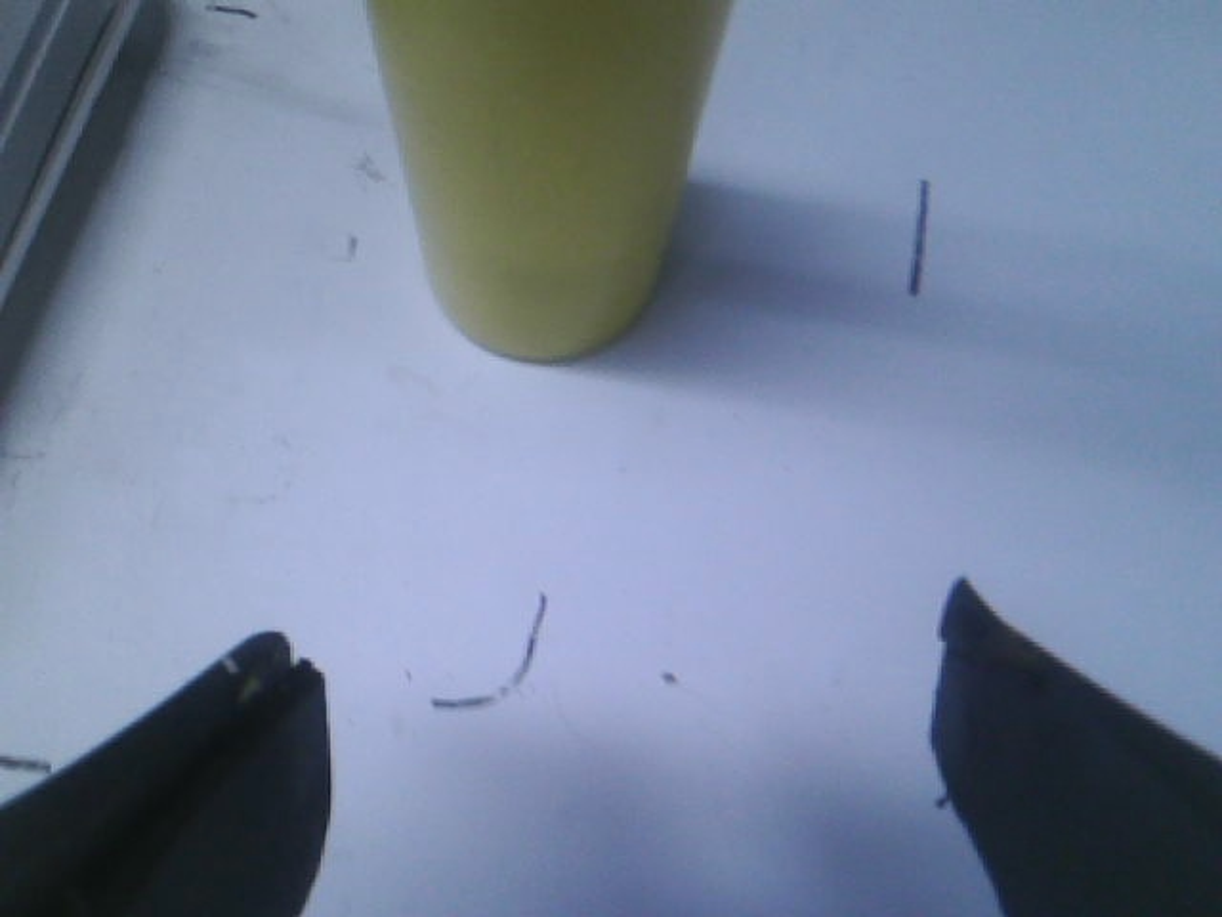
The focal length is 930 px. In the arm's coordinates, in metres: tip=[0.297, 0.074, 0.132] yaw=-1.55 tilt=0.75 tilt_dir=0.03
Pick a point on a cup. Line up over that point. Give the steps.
Cup: at (548, 113)
Where the gripper would land: (625, 750)
Gap right in the image ≈ -0.010 m
Gap up in the image ≈ 0.090 m
Image right, in the arm's axes = (cos(yaw), sin(yaw)) = (cos(-1.55), sin(-1.55)) = (0.021, -1.000)
Image up, in the arm's axes = (-sin(yaw), cos(yaw)) = (1.000, 0.021)
Move = gap right × image right + gap up × image up = -0.010 × (0.021, -1.000) + 0.090 × (1.000, 0.021) = (0.090, 0.012) m
Target = tip + move = (0.297, 0.074) + (0.090, 0.012) = (0.387, 0.086) m
Distance to move = √(0.090² + 0.012²) = 0.091 m
Already lined up (within 0.02 m)? 0.091 ≥ 0.02, so no
